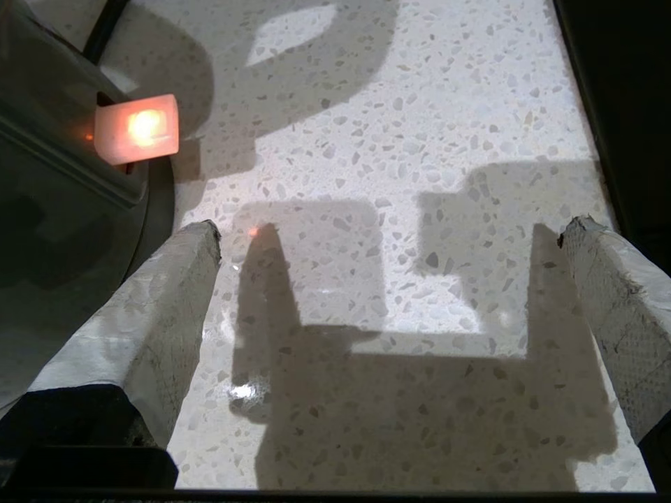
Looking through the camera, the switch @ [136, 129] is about 126 millimetres away.
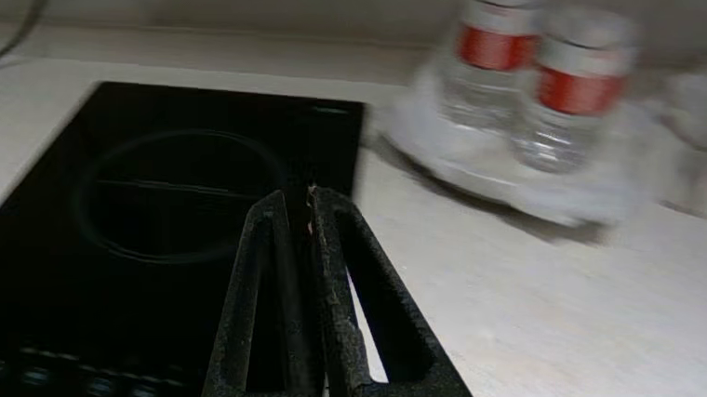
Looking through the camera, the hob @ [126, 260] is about 450 millimetres away.
